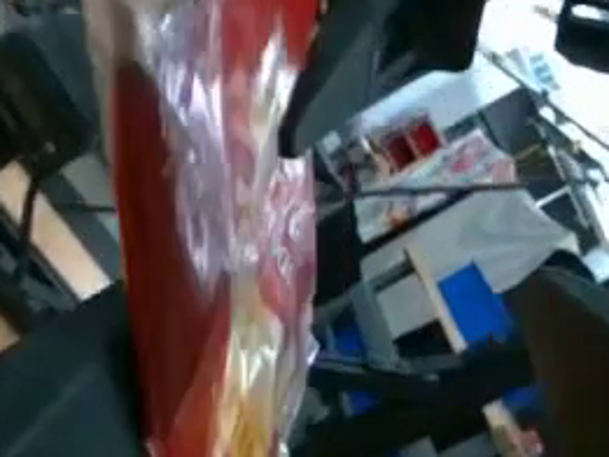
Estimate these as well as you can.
The z-distance from the camera to point <351, 87> is 17.0 cm.
Point <372, 404> is at a depth of 61.4 cm.
The depth of point <465, 148> minus the depth of point <439, 381> comes out to 371.0 cm.
From the lens, point <582, 318> is about 9.0 cm away.
Measured from the camera, point <187, 71> is 8.5 cm away.
A straight line from point <187, 71> to point <351, 87> would be 8.9 cm long.
The camera sees point <547, 346> at a depth of 10.0 cm.
